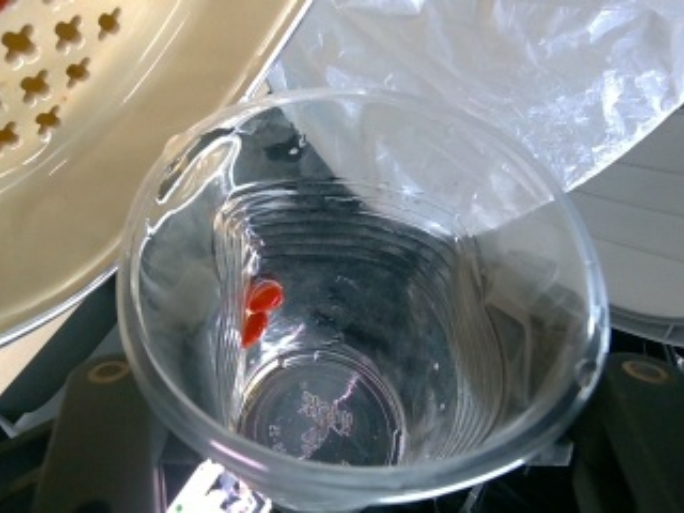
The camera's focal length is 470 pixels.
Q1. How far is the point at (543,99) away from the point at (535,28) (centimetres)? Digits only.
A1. 2.7

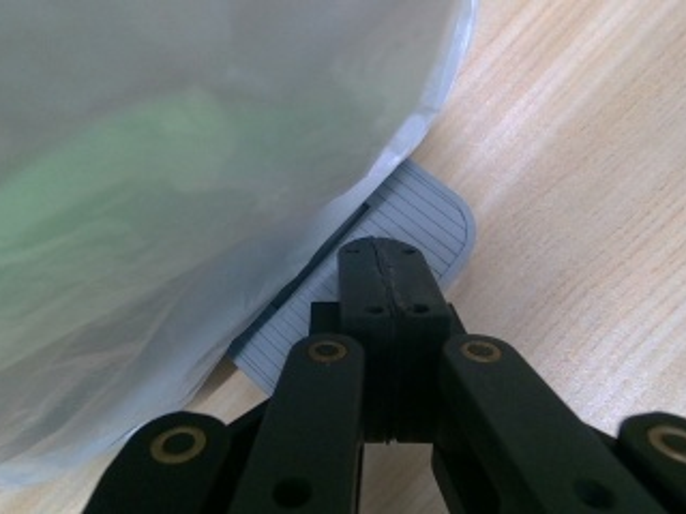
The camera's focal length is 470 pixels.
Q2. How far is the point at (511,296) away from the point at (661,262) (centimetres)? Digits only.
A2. 3.6

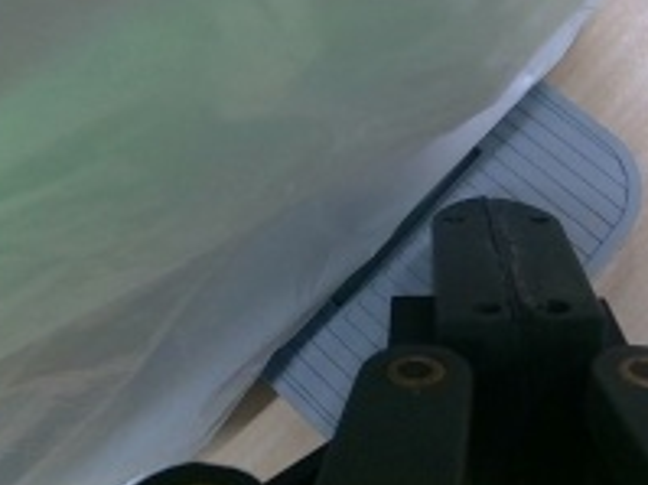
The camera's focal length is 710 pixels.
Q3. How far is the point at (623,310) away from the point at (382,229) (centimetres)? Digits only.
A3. 4.4

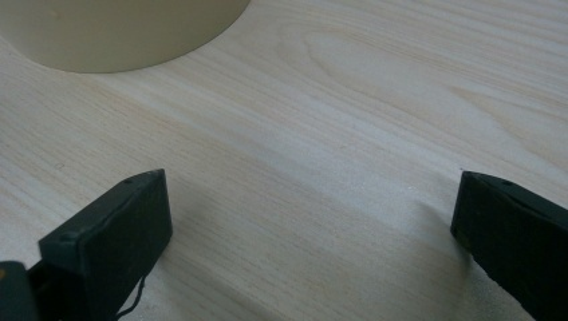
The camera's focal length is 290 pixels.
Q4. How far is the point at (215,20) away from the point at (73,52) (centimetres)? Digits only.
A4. 6.1

